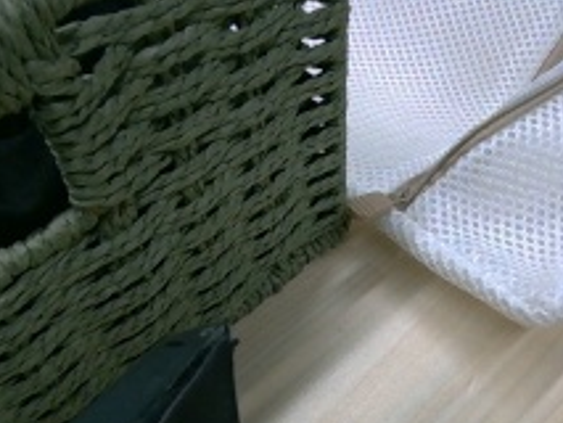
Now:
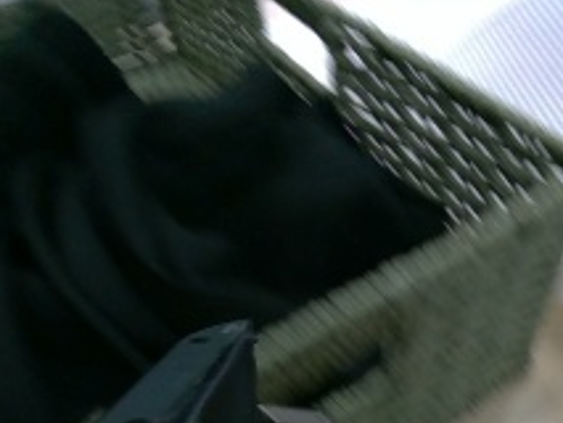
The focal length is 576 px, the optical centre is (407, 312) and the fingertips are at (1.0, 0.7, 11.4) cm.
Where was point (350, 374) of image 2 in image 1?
[20, 218]
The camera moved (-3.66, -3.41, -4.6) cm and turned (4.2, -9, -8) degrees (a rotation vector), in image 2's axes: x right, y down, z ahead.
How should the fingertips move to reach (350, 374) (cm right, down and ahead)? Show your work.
Same point in image 1: (20, 218)
Lens distortion: small
Corrected for the turn = (20, 218) rotated by (-4.2, 9, 8) degrees = (155, 225)
Parallax in x = 155 - 350 = -195 px
Pixels from centre = 155 - 407 = -252 px
Depth = (focal length * move right - pixels from centre * move ahead) / parallax = (576 * (-3.66) - (-252) * (-4.6)) / (-195) = (-2108.16 - 1159.2) / (-195) = -3267.36 / (-195) = 16.8 cm
Right of the camera = (x - centre x) * depth / focal length = (350 - 407) * 16.8 / 576 = -1.7 cm
Down from the camera = (y - centre y) * depth / focal length = (374 - 312) * 16.8 / 576 = 1.8 cm
Offset = (right, down, depth) - fingertips = (-1.7, 1.8, 16.8) - (1.0, 0.7, 11.4) = (-2.7, 1.1, 5.4) cm
Between the fingers? no
